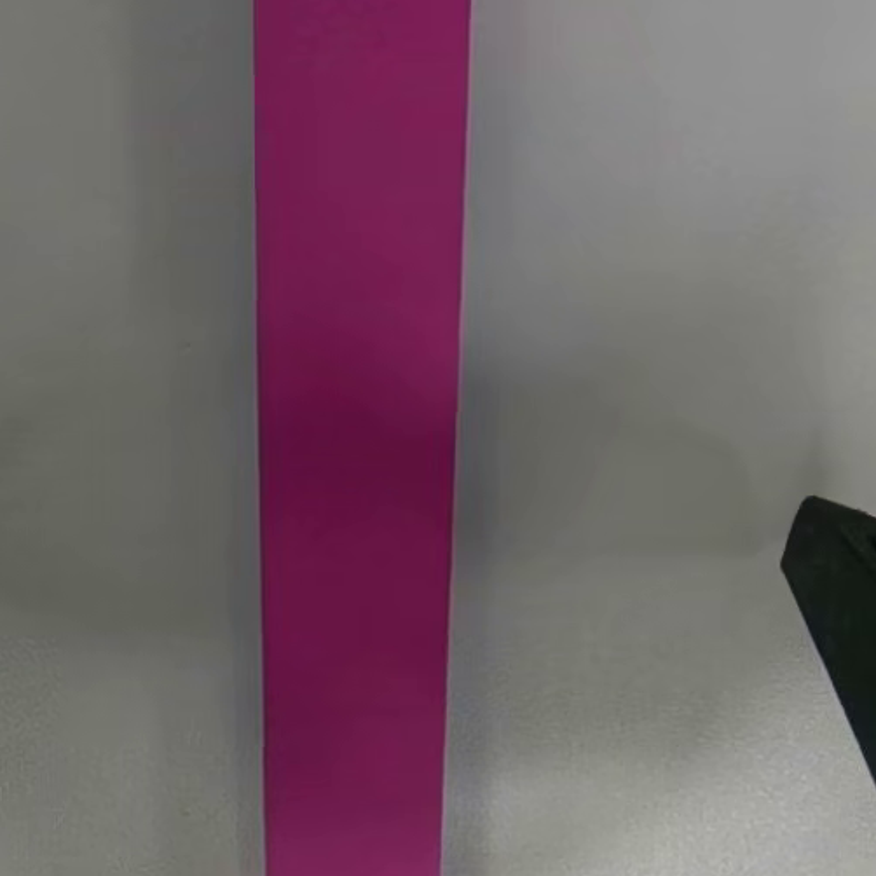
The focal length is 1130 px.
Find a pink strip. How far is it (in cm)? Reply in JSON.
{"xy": [356, 28], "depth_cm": 9.3}
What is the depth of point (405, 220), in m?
0.099
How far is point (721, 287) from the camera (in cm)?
12.2
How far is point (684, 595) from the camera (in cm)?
13.1
